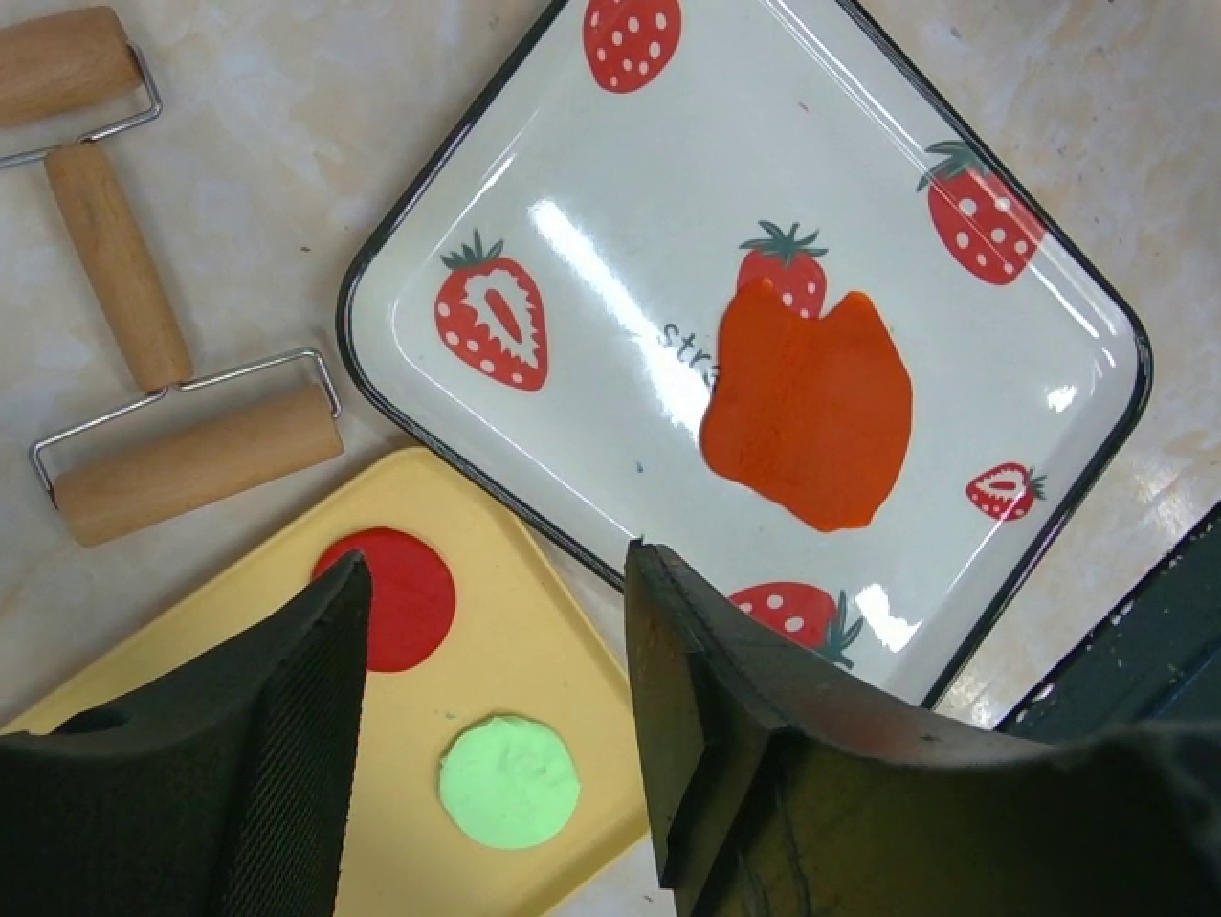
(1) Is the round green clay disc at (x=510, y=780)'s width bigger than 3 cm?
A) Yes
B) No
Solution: A) Yes
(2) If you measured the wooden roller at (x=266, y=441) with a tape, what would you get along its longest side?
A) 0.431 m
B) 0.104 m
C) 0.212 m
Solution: B) 0.104 m
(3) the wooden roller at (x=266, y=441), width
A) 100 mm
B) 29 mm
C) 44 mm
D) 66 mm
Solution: B) 29 mm
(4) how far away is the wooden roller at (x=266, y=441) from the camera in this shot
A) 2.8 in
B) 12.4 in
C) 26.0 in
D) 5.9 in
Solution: B) 12.4 in
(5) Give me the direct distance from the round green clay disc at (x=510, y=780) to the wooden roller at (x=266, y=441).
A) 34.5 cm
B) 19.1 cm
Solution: B) 19.1 cm
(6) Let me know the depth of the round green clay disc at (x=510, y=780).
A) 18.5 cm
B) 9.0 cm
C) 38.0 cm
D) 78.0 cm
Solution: C) 38.0 cm
